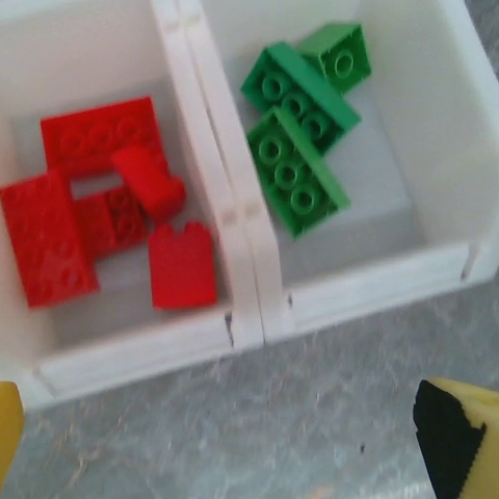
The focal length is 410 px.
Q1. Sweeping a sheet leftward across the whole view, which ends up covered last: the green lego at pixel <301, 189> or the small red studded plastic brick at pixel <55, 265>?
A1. The small red studded plastic brick

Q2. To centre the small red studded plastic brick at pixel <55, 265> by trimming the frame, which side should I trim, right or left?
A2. Right

